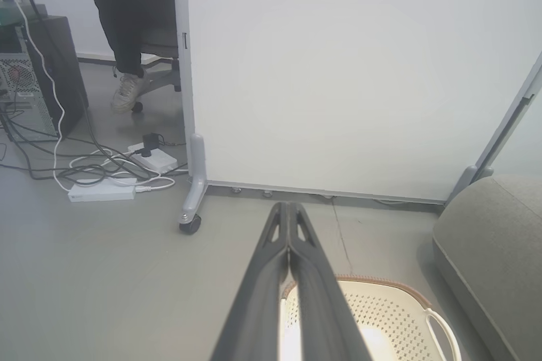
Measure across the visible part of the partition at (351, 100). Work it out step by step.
Physical span ≈ 98.0 cm
Edges: (192, 100), (513, 100)
Apparent span = 513 − 192 = 321 px
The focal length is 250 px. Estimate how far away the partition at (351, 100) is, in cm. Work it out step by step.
Distance = focal length × physical span ÷ apparent span = 250 × 98.0 ÷ 321 = 76.3 cm
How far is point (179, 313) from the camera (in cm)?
55.5
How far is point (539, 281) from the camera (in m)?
0.42
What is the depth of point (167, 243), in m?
0.71
